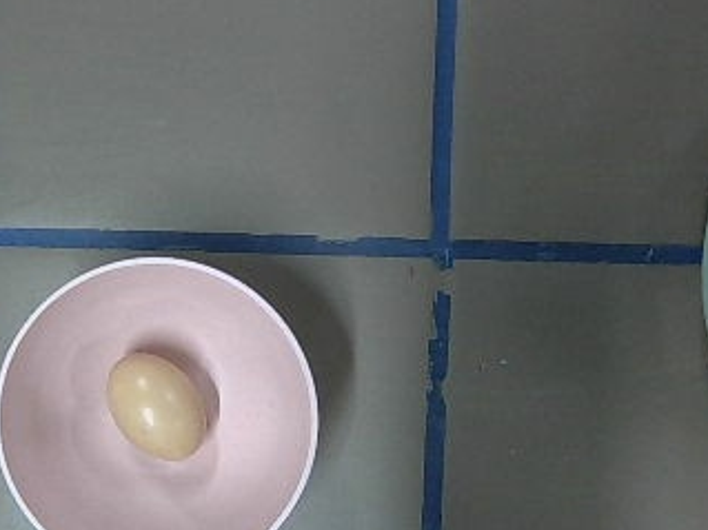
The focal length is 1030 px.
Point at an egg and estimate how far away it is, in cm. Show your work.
Location: (156, 402)
Endpoints: (115, 365), (197, 446)
Size in pixels = √((197 − 115)² + (446 − 365)²) = 115 px
True size ≈ 5.7 cm
Distance from the camera = focal length × true size ÷ size in pixels = 1030 × 5.7 ÷ 115 = 51.1 cm
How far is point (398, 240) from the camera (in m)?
0.527
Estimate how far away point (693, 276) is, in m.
0.518
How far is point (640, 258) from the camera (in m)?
0.519
